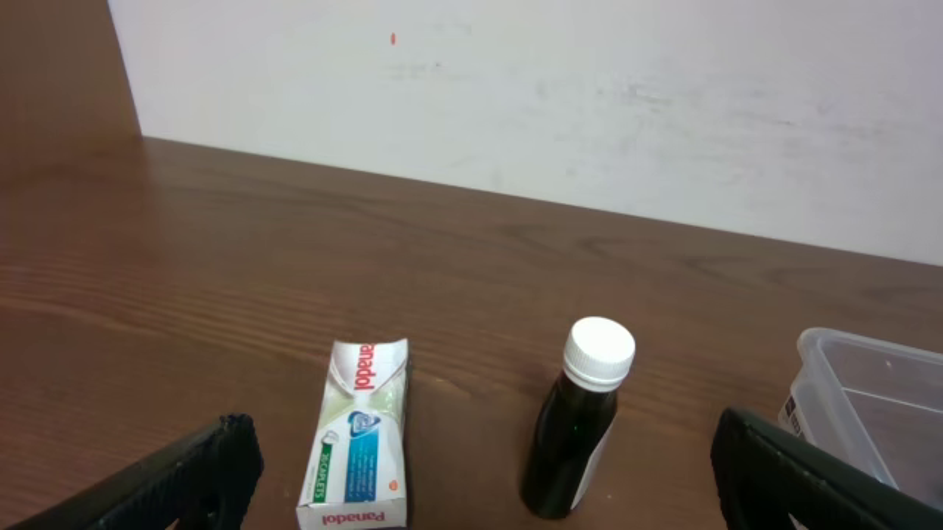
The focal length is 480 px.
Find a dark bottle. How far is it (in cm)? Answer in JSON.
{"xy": [578, 412], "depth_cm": 22.0}
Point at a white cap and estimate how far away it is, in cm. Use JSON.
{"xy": [600, 343], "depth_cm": 21.3}
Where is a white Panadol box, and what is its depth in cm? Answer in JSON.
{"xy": [351, 499], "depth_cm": 22.4}
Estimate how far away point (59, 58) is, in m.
0.563
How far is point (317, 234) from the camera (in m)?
0.498
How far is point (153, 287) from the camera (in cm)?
39.5
